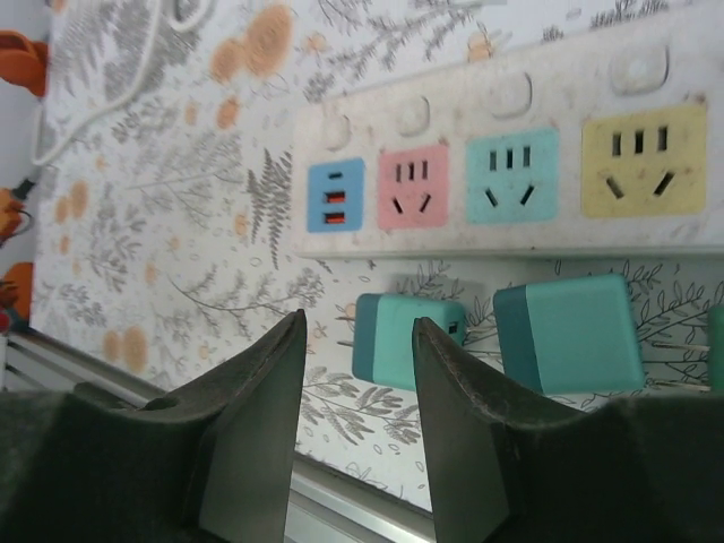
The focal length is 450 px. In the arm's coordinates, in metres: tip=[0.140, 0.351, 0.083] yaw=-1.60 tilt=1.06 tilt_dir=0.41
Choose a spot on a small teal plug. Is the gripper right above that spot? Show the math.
Small teal plug: at (403, 337)
Where the gripper would land: (455, 316)
Gap right in the picture: about -0.012 m
Gap up in the picture: about -0.008 m
Picture right, in the arm's axes = (cos(yaw), sin(yaw)) = (cos(-1.60), sin(-1.60)) = (-0.029, -1.000)
Picture up, in the arm's axes = (-sin(yaw), cos(yaw)) = (1.000, -0.029)
Move = gap right * picture right + gap up * picture up = -0.012 * (-0.029, -1.000) + (-0.008) * (1.000, -0.029) = (-0.008, 0.012) m
New position = tip + move = (0.140, 0.351) + (-0.008, 0.012) = (0.132, 0.363) m
Distance to move = sqrt((-0.008)^2 + 0.012^2) = 0.014 m
Lined up (within 0.02 m)? 0.014 < 0.02, so yes
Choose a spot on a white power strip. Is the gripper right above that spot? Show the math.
White power strip: at (509, 170)
Where the gripper would land: (455, 316)
Gap right in the picture: about 0.036 m
Gap up in the picture: about 0.057 m
Picture right, in the arm's axes = (cos(yaw), sin(yaw)) = (cos(-1.60), sin(-1.60)) = (-0.029, -1.000)
Picture up, in the arm's axes = (-sin(yaw), cos(yaw)) = (1.000, -0.029)
Move = gap right * picture right + gap up * picture up = 0.036 * (-0.029, -1.000) + 0.057 * (1.000, -0.029) = (0.056, -0.038) m
New position = tip + move = (0.140, 0.351) + (0.056, -0.038) = (0.196, 0.313) m
Distance to move = sqrt(0.056^2 + (-0.038)^2) = 0.068 m
Lined up (within 0.02 m)? 0.068 >= 0.02, so no
